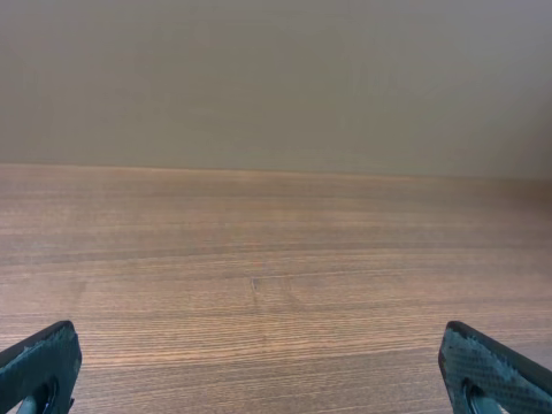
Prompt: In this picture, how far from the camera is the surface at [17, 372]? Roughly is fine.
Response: 7 centimeters

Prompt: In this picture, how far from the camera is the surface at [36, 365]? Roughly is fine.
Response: 8 centimeters

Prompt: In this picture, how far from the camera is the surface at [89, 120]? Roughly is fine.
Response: 54 centimeters

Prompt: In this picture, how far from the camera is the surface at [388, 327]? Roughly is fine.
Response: 35 centimeters

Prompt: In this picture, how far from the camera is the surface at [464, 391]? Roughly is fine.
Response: 9 centimeters

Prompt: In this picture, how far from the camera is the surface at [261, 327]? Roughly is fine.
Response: 33 centimeters

